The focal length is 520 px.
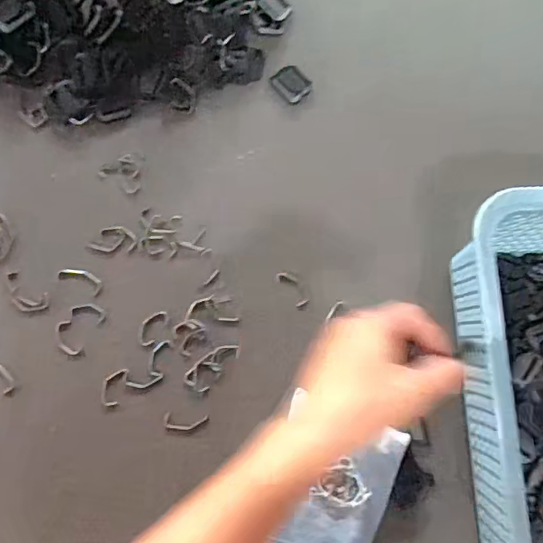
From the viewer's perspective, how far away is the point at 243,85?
546 millimetres

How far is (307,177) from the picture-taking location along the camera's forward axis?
541mm

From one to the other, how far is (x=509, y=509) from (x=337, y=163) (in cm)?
35.1

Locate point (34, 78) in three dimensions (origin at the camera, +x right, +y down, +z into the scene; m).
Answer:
(-0.234, -0.191, 0.515)

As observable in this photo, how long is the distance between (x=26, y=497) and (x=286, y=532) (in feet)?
0.762

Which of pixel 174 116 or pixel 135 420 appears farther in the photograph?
pixel 174 116

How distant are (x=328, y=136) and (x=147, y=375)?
1.004 feet

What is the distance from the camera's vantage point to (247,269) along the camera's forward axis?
0.518 m

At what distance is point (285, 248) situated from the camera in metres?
0.529

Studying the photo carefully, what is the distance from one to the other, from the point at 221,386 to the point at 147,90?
306mm

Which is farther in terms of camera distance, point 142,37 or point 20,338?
point 142,37

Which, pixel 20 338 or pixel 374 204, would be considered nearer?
pixel 20 338

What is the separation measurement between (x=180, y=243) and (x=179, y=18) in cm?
23.2

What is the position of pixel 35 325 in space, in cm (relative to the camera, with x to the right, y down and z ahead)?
(-21.8, 5.0, 48.0)

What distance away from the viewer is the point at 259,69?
555 millimetres

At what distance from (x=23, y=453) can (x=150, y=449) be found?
0.367 ft

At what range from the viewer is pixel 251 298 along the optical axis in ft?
1.686

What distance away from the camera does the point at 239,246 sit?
52.1cm

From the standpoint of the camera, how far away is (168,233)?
0.510 meters

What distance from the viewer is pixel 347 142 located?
0.556 m

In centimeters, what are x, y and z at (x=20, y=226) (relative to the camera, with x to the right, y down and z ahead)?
(-24.0, -4.3, 49.8)
